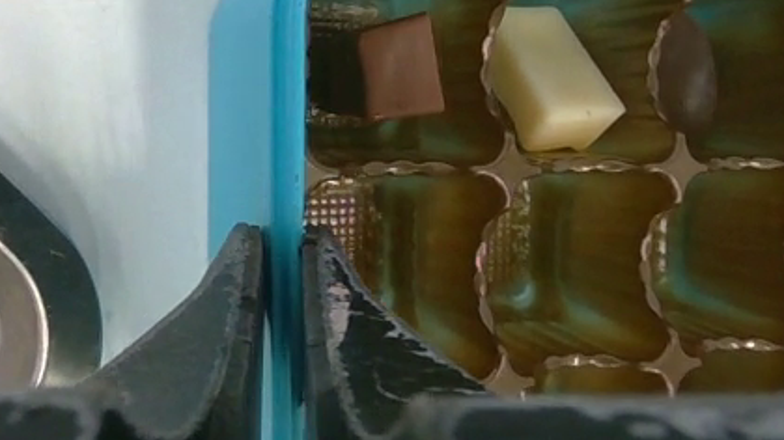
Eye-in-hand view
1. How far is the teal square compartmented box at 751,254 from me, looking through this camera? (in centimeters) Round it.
Roughly 19 centimeters
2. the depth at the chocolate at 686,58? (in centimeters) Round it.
Roughly 19 centimeters
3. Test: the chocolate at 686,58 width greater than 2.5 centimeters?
No
